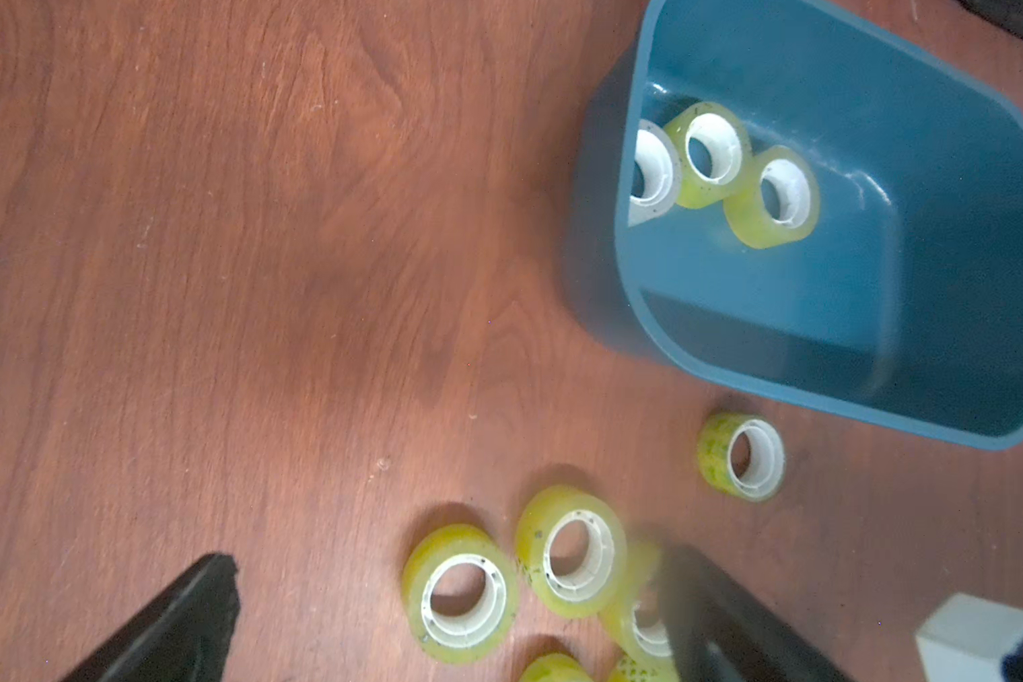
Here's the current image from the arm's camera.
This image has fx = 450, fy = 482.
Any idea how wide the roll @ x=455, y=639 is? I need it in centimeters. about 5.0 centimeters
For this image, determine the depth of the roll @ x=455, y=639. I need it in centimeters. about 18.8 centimeters
